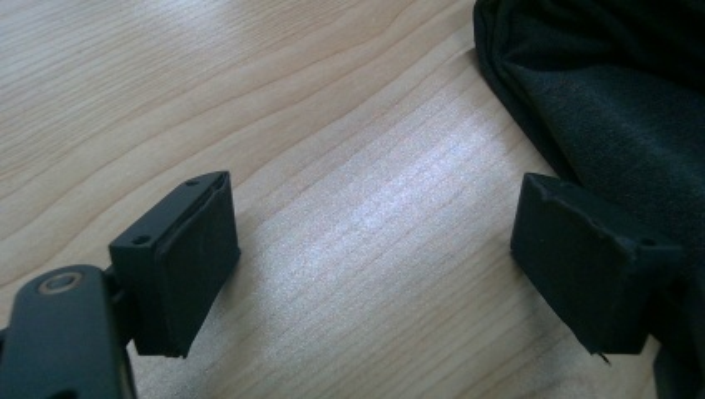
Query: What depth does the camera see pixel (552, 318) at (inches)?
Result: 3.9
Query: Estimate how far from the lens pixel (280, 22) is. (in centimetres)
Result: 14.3
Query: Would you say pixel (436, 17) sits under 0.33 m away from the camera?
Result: Yes.
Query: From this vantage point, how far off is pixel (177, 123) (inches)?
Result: 4.8
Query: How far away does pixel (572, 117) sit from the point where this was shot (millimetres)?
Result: 108
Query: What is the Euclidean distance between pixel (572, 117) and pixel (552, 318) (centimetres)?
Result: 6.0
